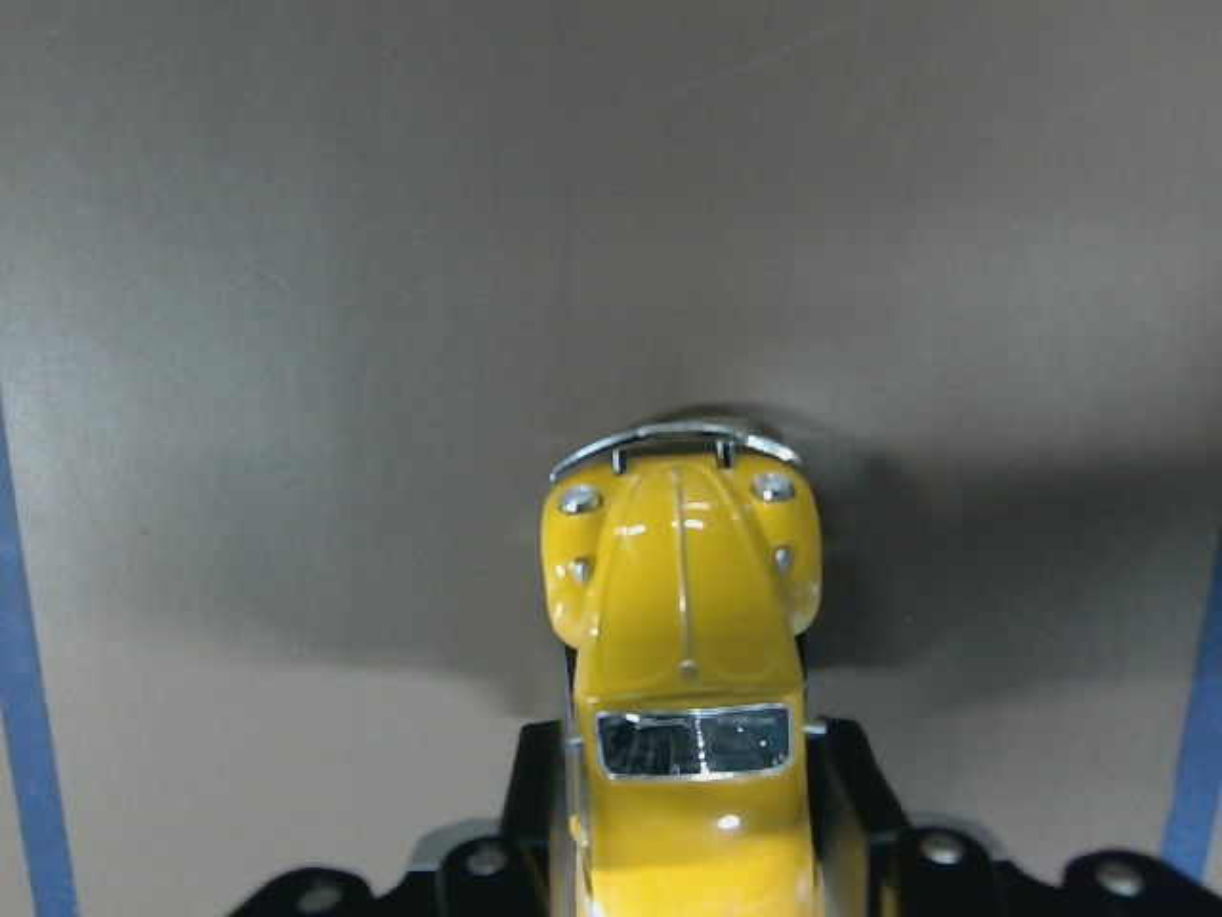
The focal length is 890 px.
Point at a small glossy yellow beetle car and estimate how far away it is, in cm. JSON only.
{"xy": [680, 524], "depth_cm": 14.1}
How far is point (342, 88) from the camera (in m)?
0.15
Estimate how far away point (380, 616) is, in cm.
17.6
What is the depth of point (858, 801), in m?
0.12
